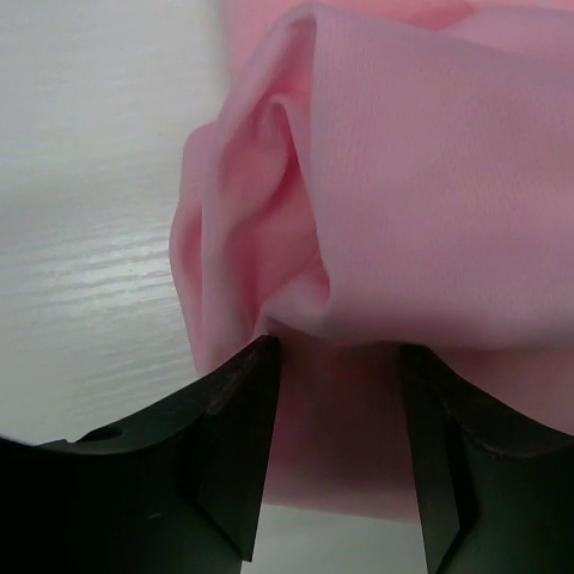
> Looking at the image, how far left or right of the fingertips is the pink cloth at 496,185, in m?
Approximately 0.042 metres right.
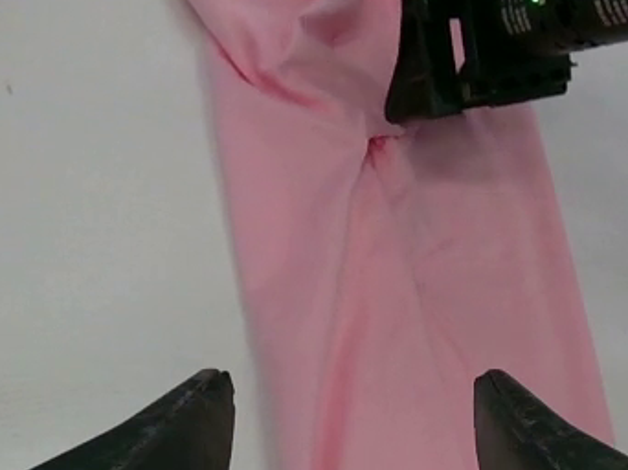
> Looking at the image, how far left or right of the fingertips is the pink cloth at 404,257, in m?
Approximately 0.019 metres right.
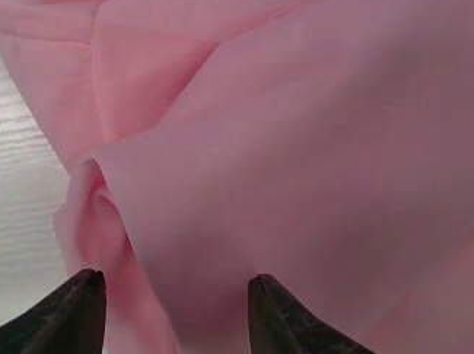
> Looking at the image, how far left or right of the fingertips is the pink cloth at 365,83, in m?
Approximately 0.058 metres right.
